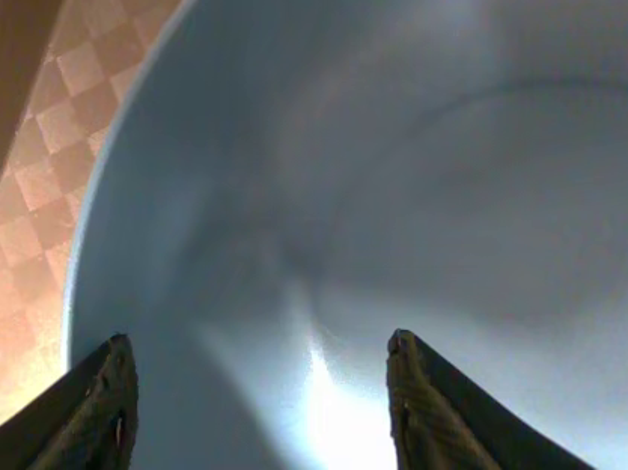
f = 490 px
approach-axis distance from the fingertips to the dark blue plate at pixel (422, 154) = 1.8 inches.
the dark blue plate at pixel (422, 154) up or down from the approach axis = Up.
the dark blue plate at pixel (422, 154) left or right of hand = Right.
